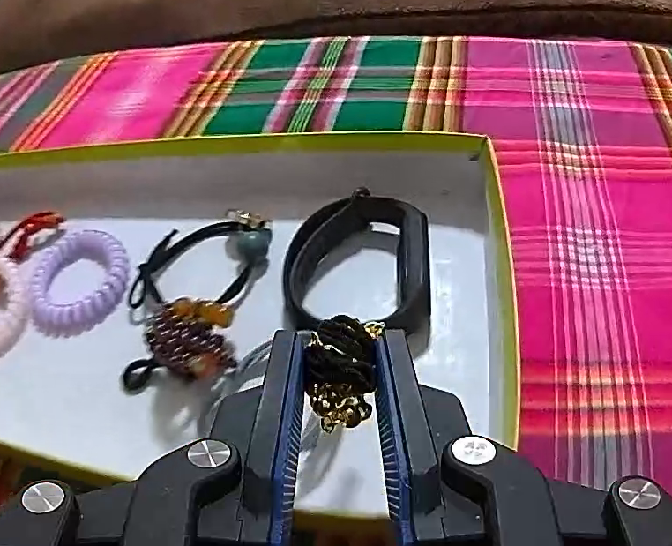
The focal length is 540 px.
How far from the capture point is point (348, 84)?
31.0 cm

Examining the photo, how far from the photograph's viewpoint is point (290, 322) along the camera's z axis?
0.20 meters

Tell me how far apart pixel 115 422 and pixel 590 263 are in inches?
7.59

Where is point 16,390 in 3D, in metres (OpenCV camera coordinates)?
(-0.132, 0.052, 0.195)

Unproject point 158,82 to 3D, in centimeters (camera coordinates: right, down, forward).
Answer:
(-12.5, -13.1, 34.9)

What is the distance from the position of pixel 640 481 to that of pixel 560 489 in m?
0.01

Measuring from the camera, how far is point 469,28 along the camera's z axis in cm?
57.2

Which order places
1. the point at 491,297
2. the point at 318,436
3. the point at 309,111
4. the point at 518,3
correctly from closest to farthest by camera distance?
the point at 318,436
the point at 491,297
the point at 309,111
the point at 518,3

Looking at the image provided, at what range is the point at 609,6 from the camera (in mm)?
514

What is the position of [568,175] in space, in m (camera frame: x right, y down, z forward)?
(0.109, -0.043, 0.236)

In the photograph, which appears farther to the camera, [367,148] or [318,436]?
[367,148]

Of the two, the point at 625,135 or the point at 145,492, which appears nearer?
the point at 145,492

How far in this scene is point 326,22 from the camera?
1.989 ft

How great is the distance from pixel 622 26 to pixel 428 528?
63.2 centimetres

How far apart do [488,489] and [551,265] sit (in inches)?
5.85

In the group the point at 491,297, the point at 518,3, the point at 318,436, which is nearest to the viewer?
the point at 318,436

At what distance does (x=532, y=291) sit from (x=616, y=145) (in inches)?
4.22

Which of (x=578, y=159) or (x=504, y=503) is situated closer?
(x=504, y=503)

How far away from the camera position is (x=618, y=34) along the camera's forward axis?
52.3cm

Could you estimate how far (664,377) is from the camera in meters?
0.16

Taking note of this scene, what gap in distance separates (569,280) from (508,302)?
0.05 meters

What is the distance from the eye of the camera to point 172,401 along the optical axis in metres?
0.19

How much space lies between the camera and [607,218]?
216 mm
